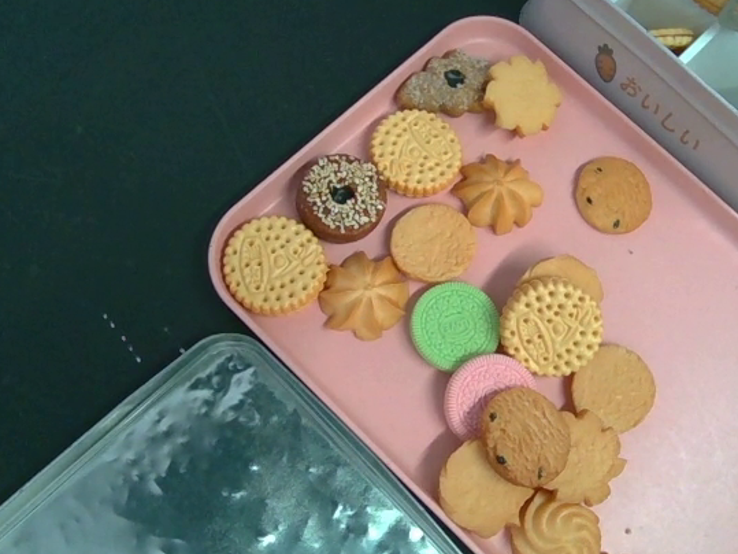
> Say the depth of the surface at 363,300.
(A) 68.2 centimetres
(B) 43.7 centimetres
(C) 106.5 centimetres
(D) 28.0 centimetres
D
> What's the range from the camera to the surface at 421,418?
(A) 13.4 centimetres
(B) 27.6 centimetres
B
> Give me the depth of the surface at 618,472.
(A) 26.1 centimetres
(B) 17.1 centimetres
A
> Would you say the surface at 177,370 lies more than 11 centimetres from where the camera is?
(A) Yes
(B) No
A
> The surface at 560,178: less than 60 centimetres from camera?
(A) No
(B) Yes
B
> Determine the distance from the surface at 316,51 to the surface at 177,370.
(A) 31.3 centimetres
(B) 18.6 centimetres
B
